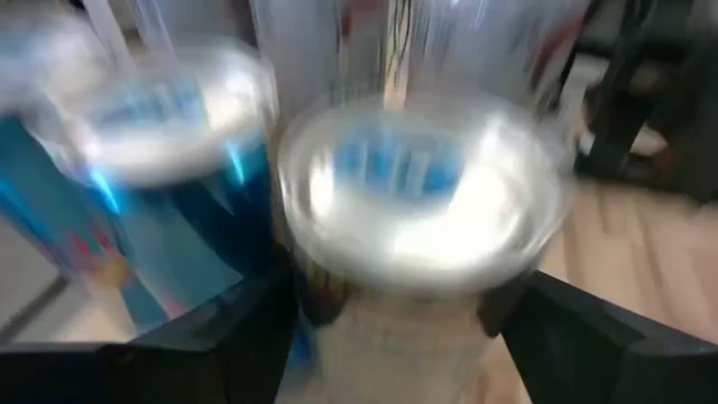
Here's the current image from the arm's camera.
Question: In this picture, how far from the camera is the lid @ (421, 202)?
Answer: 8.5 centimeters or so.

